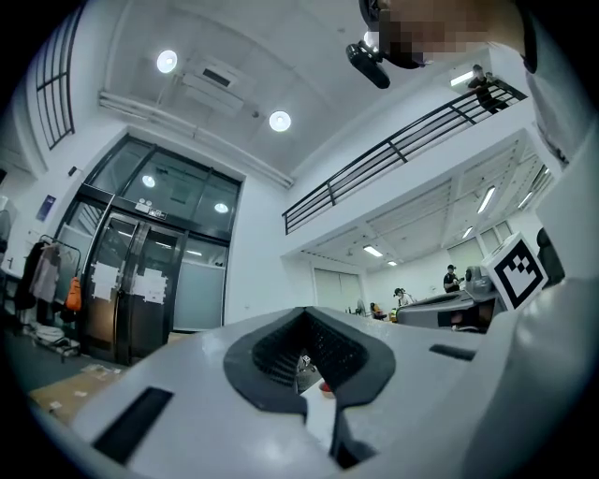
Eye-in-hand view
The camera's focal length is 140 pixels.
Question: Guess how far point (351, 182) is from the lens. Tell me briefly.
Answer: Measured from the camera, point (351, 182) is 280.2 centimeters away.

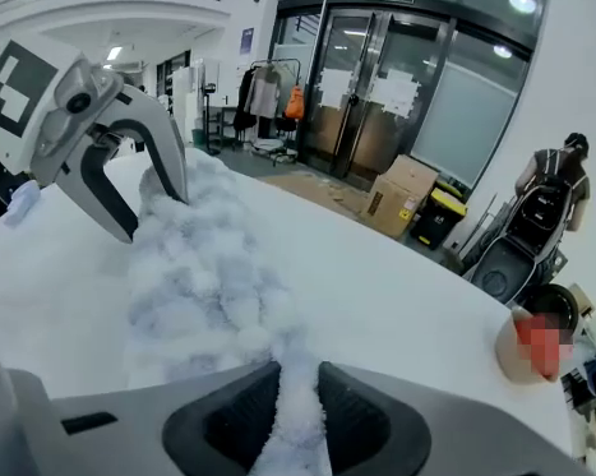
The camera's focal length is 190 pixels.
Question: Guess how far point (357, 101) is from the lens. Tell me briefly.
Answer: Measured from the camera, point (357, 101) is 236.3 centimeters away.

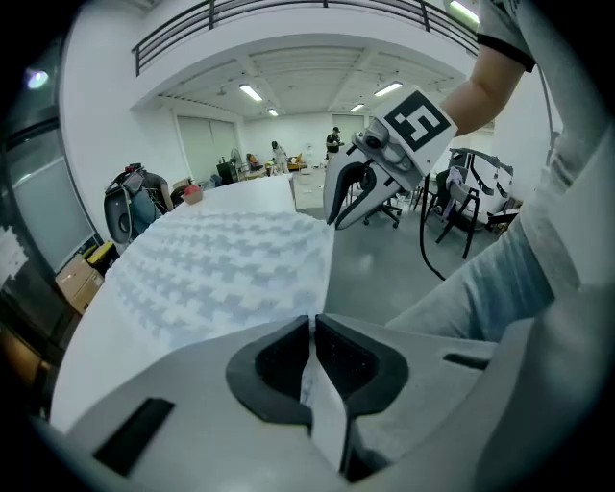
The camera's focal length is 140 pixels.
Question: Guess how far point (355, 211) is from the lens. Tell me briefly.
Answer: Measured from the camera, point (355, 211) is 18.6 centimeters away.

